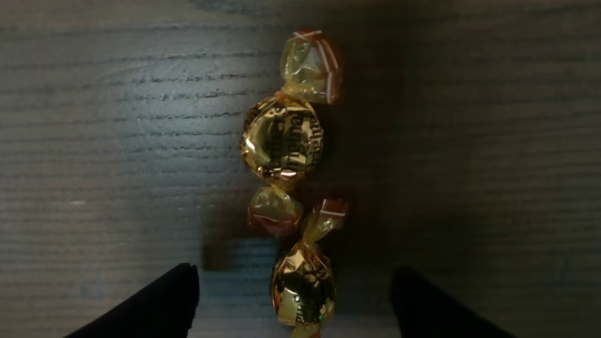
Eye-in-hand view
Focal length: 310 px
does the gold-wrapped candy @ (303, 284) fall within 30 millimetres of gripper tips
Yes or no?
yes
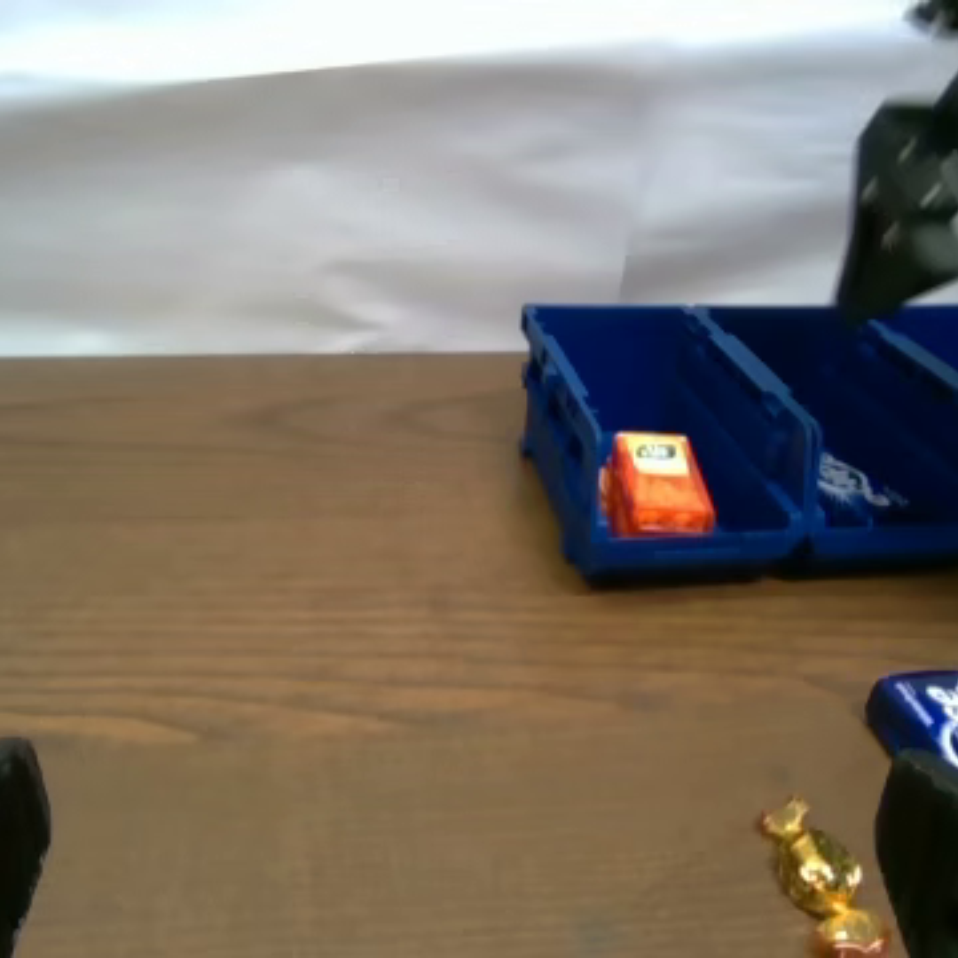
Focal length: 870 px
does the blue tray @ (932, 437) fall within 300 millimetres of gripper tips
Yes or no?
no
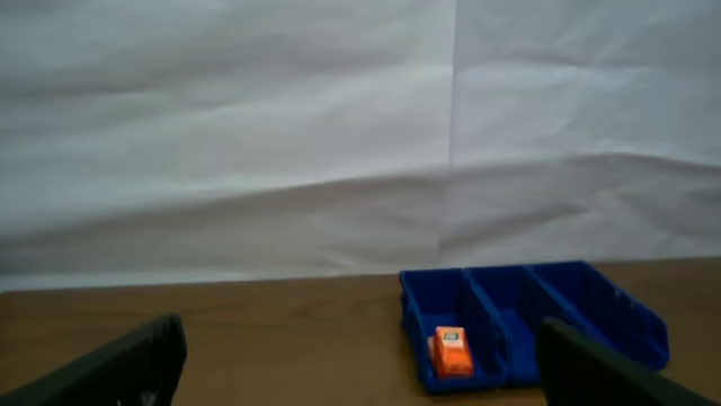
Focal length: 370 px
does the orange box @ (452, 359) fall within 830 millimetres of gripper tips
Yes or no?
yes
